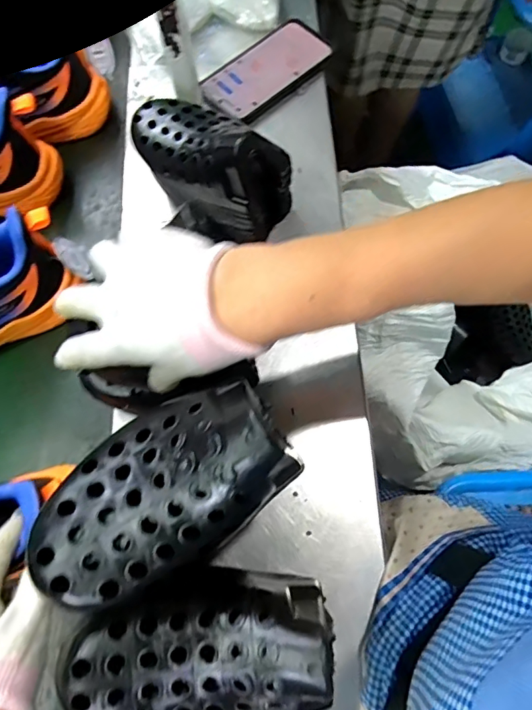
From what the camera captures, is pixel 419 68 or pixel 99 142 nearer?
pixel 99 142

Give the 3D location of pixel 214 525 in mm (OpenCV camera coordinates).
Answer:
(-26, 85, 233)

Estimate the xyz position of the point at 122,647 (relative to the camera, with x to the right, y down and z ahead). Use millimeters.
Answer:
(-74, 150, 238)

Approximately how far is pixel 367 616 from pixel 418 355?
1.131ft

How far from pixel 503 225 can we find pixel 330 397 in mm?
222

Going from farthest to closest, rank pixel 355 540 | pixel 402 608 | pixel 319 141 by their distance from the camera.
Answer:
pixel 319 141
pixel 355 540
pixel 402 608

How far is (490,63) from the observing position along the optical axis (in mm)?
1242

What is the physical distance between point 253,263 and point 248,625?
0.619ft

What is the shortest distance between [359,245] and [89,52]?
1.561 feet

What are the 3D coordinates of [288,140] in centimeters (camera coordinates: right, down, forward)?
(2.6, -25.0, 54.2)

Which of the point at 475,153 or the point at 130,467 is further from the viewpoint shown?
the point at 475,153

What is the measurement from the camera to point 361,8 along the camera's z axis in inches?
33.58

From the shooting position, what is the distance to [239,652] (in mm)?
236

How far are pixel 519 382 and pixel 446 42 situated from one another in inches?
26.59

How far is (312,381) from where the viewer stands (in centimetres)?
43.9

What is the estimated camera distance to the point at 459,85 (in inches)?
50.01

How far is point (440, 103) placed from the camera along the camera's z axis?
51.31 inches

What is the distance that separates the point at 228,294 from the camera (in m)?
0.243

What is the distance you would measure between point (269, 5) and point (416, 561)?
0.658m

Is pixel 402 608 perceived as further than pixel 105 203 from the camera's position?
No

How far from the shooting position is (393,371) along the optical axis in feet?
1.989

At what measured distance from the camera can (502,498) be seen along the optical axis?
53.7cm

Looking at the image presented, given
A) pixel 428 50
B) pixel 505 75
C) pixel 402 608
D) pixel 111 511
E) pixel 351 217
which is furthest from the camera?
pixel 505 75
